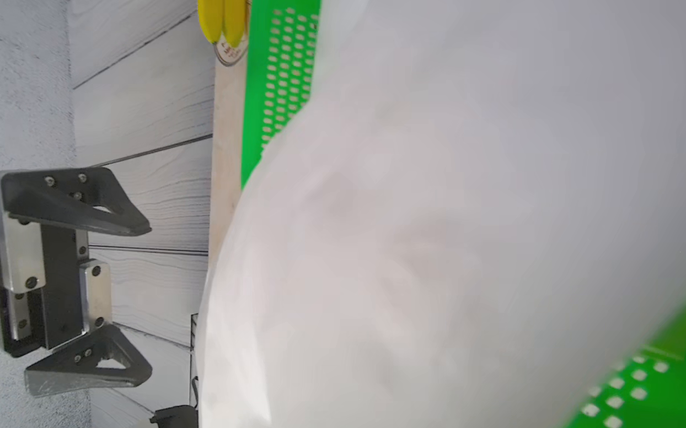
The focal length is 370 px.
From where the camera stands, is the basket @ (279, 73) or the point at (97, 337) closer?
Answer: The nearer one is the point at (97, 337).
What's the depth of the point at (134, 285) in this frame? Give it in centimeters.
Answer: Close to 66.4 centimeters.
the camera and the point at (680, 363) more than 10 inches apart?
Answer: No
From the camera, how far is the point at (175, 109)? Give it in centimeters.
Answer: About 64.2 centimeters from the camera.
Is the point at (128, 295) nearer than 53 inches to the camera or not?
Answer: Yes
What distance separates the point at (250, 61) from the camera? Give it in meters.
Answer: That's 0.309 meters.
